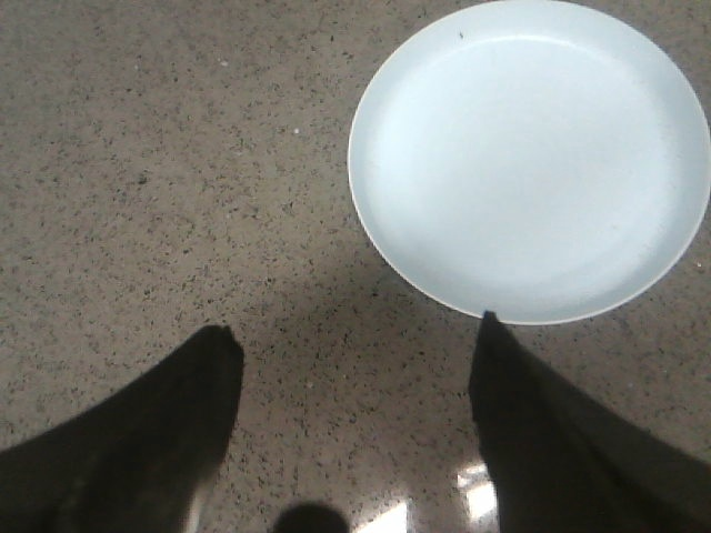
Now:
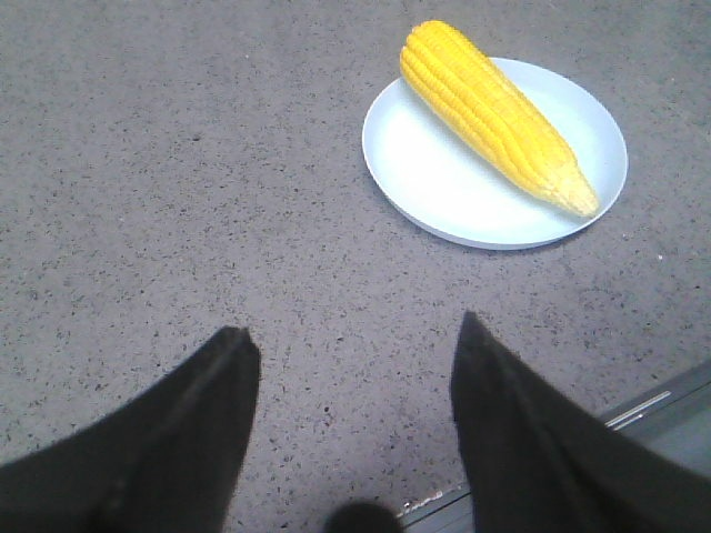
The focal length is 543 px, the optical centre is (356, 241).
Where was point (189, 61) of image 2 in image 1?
[110, 52]
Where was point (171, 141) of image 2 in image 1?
[113, 189]
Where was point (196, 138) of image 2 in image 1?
[141, 180]
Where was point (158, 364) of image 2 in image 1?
hidden
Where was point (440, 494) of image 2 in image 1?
out of view
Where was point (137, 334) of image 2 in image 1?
hidden
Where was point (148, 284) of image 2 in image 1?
hidden
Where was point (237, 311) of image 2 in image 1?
hidden
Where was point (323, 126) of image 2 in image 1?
[296, 137]
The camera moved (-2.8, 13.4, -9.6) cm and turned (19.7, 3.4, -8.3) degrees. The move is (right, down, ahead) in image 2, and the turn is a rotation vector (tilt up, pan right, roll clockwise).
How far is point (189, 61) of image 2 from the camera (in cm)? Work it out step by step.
In image 1: (110, 52)
Lens distortion: small
With the camera's turn undone = (110, 52) rotated by (-19.7, -3.4, 8.3) degrees = (104, 209)
Shift in y = 209 − 61 = 148 px
Pixels from centre = 209 − 241 = -32 px
Depth = (focal length × move down − pixels from centre × move ahead) / shift = (543 × 13.4 − (-32) × (-9.6)) / 148 = (7276.2 − 307.2) / 148 = 6969 / 148 = 47.1 cm
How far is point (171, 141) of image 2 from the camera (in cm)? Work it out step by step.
In image 1: (113, 189)
Lens distortion: small
With the camera's turn undone = (113, 189) rotated by (-19.7, -3.4, 8.3) degrees = (66, 340)
Shift in y = 340 − 141 = 199 px
Pixels from centre = 340 − 241 = 99 px
Depth = (focal length × move down − pixels from centre × move ahead) / shift = (543 × 13.4 − 99 × (-9.6)) / 199 = (7276.2 − (-950.4)) / 199 = 8226.6 / 199 = 41.3 cm
